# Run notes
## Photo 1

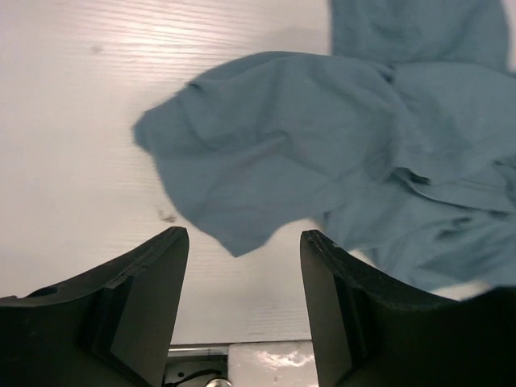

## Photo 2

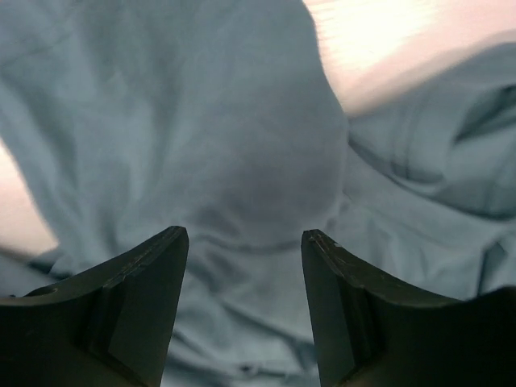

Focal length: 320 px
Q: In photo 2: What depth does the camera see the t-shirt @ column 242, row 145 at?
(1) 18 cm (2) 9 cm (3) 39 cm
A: (1) 18 cm
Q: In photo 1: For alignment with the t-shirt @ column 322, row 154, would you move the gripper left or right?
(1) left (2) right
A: (2) right
